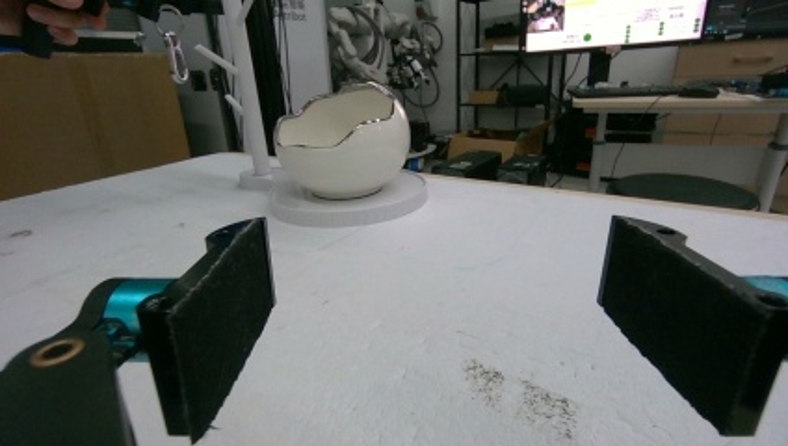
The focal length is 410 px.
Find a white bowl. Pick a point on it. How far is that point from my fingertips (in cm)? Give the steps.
Where the fingertips would meet: at (425, 245), depth ≈ 11.2 cm
White bowl: at (352, 147), depth ≈ 35.0 cm
Ahead = object depth − fingertip depth = 35.0 − 11.2 = 23.8 cm
Right of the fingertips ≈ -4.5 cm
Down from the fingertips ≈ -7.1 cm
Total distance = √(ahead² + right² + down²) = √(23.8² + (-4.5)² + (-7.1)²) = 25.2 cm
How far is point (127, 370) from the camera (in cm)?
19.8
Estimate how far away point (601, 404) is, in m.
0.165
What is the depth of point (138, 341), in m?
0.061
